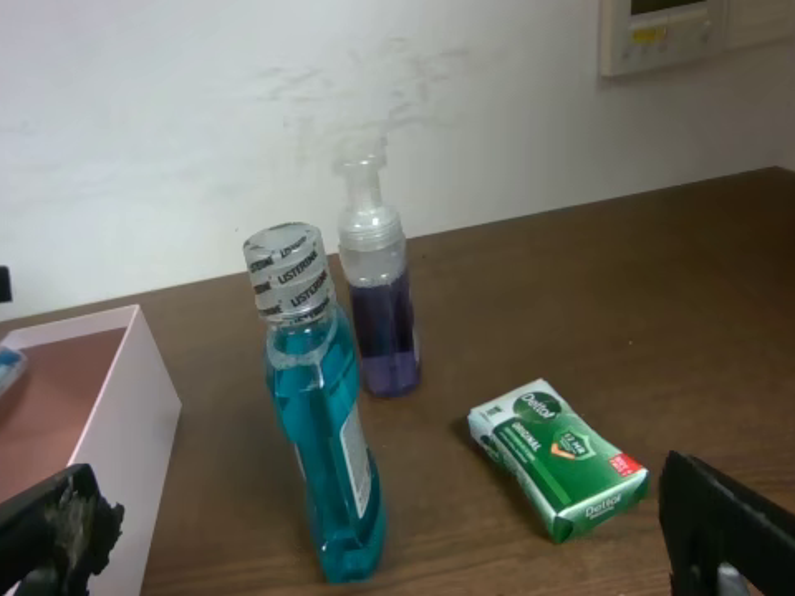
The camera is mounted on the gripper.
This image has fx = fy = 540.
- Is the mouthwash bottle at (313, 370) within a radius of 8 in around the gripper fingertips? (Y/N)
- Y
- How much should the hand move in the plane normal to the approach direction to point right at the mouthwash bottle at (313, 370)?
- 0.7 in to the left, then 1.7 in down
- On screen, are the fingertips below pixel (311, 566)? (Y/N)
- N
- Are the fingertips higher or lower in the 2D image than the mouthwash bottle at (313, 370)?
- lower
